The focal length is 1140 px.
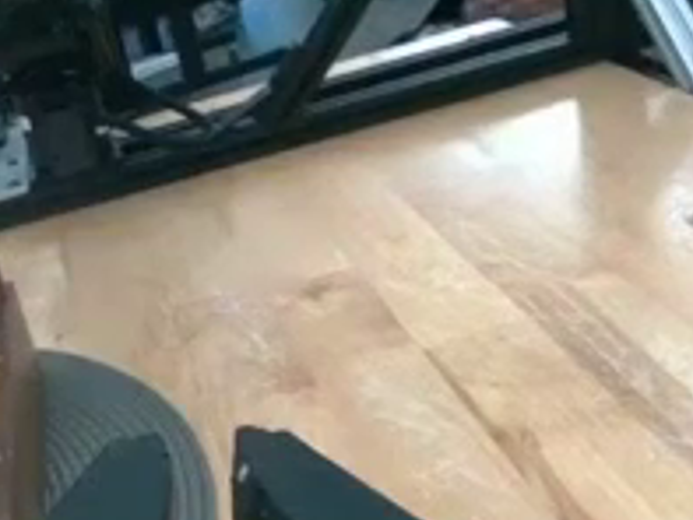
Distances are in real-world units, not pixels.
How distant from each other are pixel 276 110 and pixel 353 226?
0.17 meters

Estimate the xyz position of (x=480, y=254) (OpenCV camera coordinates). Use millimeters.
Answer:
(60, -3, 576)

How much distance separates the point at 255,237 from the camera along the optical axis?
2.146 feet

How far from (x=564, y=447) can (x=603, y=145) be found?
0.29 m

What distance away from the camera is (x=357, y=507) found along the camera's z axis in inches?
3.43

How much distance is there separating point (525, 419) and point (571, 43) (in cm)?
42.0

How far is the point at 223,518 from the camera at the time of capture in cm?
41.6

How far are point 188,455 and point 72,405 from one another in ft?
0.26

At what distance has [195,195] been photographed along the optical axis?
73.7 centimetres

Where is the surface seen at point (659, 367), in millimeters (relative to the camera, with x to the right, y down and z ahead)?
(112, 40, 461)

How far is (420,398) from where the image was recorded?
46.7cm

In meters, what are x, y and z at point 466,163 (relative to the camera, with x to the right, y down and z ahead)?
(0.065, -0.056, 0.693)

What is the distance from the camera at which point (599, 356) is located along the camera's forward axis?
0.47 metres

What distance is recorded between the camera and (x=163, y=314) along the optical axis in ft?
1.91

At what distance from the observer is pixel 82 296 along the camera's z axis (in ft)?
2.04

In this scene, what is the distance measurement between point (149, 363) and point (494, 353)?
6.22 inches

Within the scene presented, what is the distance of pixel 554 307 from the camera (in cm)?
51.4
